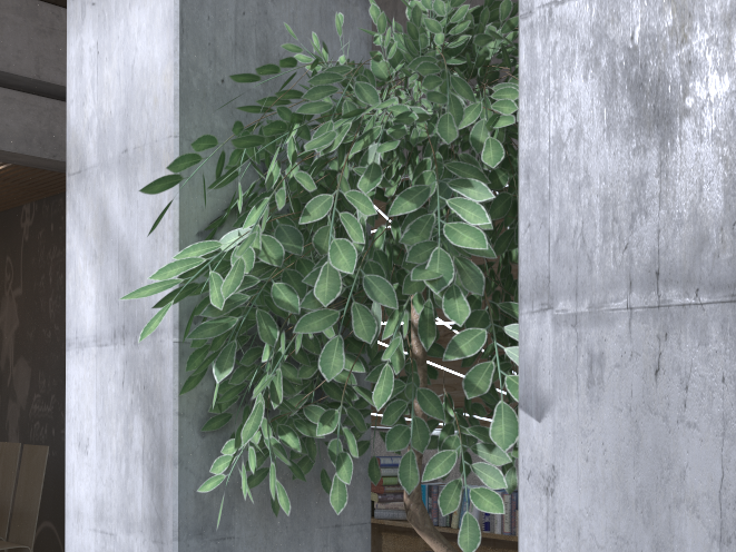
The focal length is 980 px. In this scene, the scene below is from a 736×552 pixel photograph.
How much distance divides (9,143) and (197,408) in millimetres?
5846

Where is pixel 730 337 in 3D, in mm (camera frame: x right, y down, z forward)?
(373, 64, 1015)

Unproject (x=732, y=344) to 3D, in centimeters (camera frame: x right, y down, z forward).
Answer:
(37, 7, 101)

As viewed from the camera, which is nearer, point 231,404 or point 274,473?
point 274,473

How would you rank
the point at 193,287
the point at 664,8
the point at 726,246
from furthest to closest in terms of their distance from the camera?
the point at 193,287, the point at 664,8, the point at 726,246

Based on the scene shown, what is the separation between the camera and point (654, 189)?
1.10 m

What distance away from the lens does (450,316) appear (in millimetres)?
1262

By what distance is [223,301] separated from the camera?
4.64 feet

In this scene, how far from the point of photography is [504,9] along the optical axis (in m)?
1.55

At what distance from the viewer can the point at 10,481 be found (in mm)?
6687

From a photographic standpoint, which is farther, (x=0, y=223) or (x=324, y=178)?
(x=0, y=223)

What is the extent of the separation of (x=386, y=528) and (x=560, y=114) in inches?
197

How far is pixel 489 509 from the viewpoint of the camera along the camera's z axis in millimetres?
1277

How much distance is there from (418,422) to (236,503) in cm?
58

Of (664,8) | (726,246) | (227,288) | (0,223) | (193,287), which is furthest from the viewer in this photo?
(0,223)

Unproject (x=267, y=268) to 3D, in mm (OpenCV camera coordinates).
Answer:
(-155, -10, 1520)

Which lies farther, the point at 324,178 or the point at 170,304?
the point at 324,178

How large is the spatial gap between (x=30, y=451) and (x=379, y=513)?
254 cm

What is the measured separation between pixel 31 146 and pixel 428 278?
6.44 m

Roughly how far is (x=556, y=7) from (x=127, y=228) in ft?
3.18

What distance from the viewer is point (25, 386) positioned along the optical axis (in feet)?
28.6

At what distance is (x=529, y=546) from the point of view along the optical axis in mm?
1159

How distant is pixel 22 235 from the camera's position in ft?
29.3
